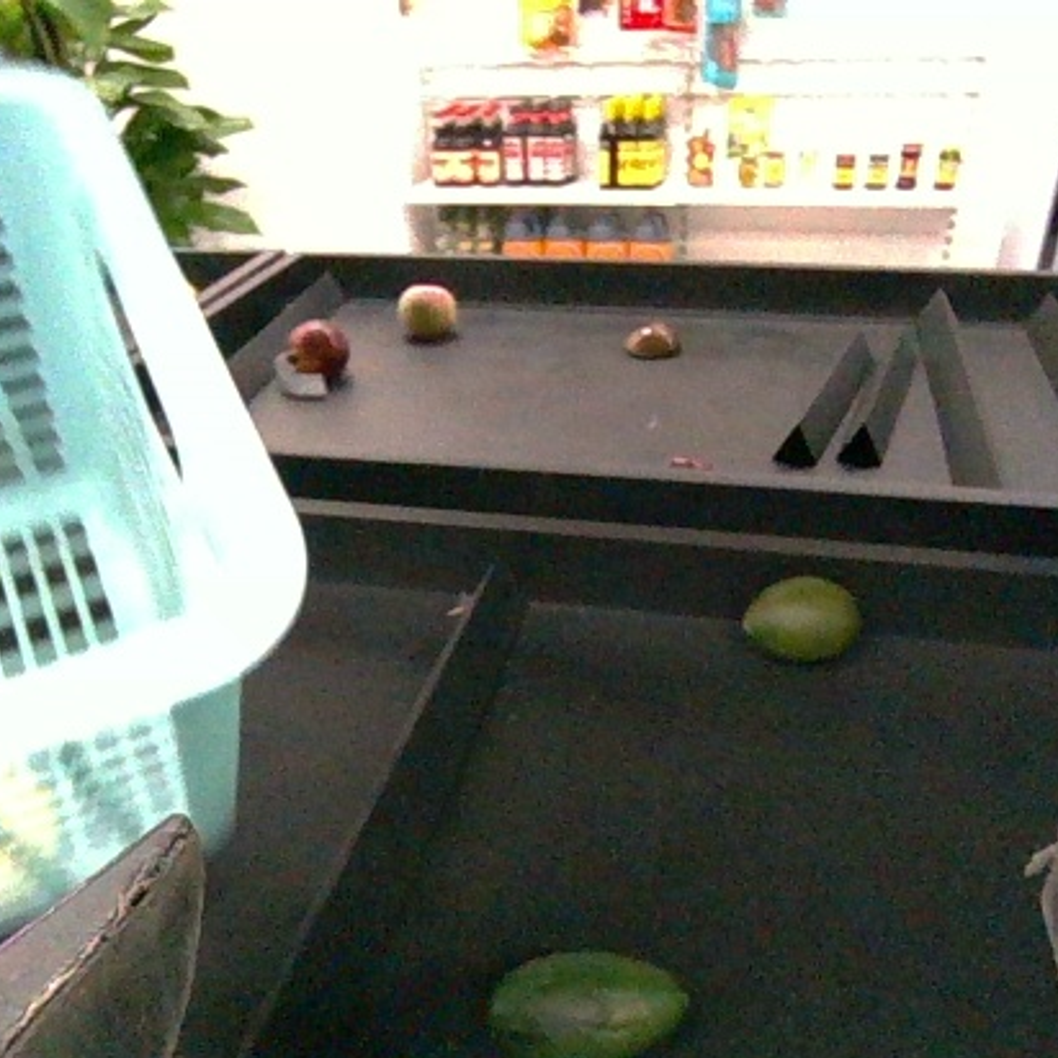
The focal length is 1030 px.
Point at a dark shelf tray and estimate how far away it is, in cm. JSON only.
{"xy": [804, 837], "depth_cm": 66.5}
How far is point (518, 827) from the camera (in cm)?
68.1
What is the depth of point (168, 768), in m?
0.30
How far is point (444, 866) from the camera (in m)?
0.65
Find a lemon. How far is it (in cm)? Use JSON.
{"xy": [804, 619], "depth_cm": 79.8}
